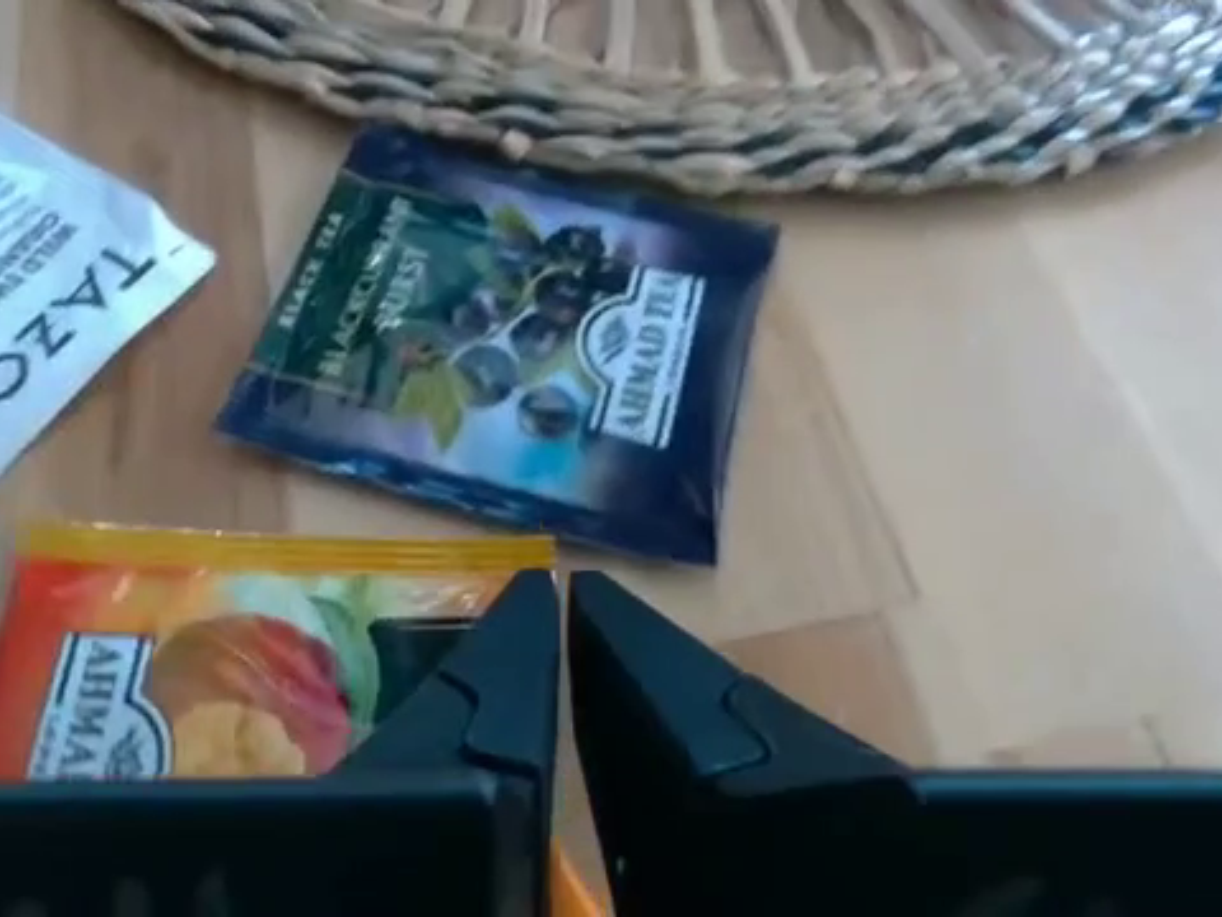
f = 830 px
### Which way would you flick the orange-and-yellow fruit-printed sachet near (212, 686), left or right from the camera's view, to shrink its gap to the dark blackcurrant-printed sachet near (505, 337)?
right

### Does moving the orange-and-yellow fruit-printed sachet near (212, 686) rightward, as the camera sees it, eat into the gap between it and the dark blackcurrant-printed sachet near (505, 337)?
yes

